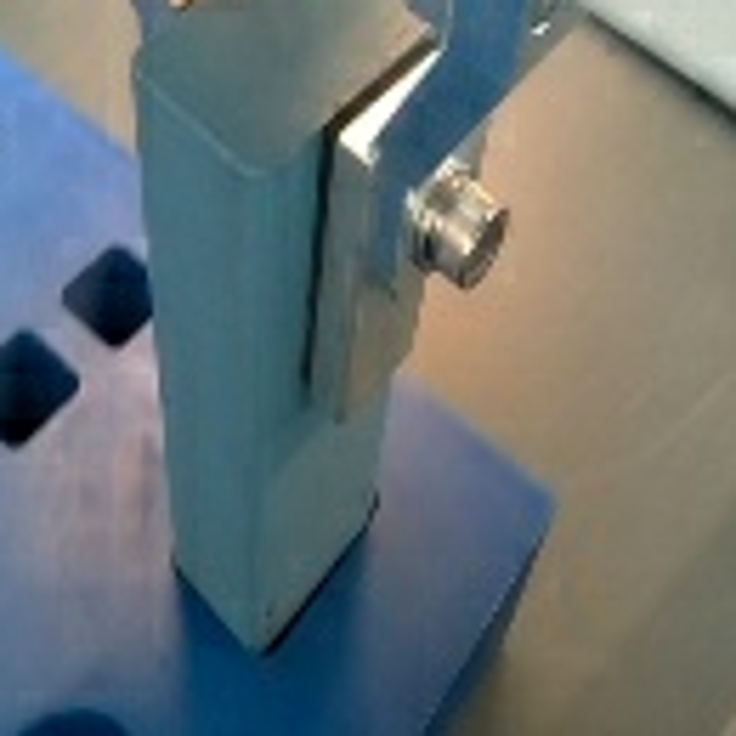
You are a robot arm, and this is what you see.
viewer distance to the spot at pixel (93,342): 21.5 cm.
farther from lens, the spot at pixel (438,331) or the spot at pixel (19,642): The spot at pixel (438,331).
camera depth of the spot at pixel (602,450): 28.6 cm.
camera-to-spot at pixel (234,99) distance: 12.1 cm.
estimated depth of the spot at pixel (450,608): 19.1 cm.
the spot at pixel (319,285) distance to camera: 13.6 cm.
